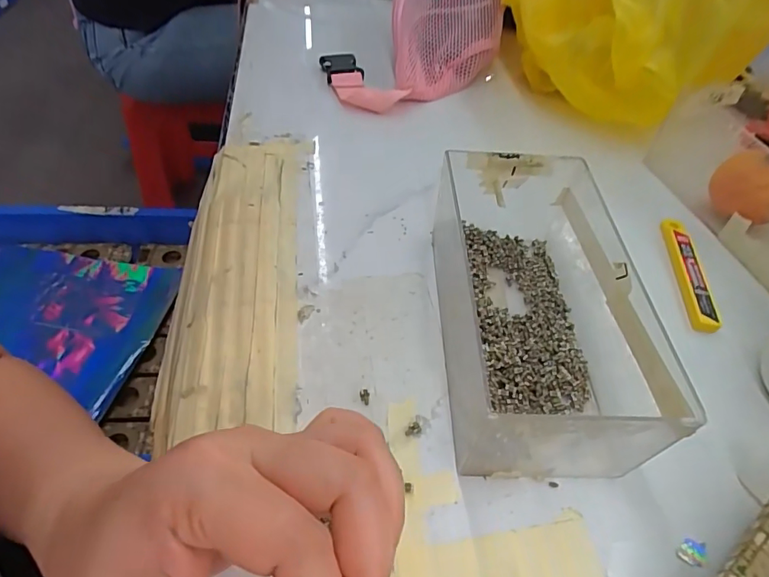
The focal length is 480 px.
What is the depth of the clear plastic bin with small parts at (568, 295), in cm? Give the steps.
Endpoints: (568, 156), (568, 476)
True span ≈ 18.0 cm
Apparent span = 476 - 156 = 320 px
Distance from the camera = focal length · true span / apparent span = 480 · 18.0 / 320 = 27.0 cm
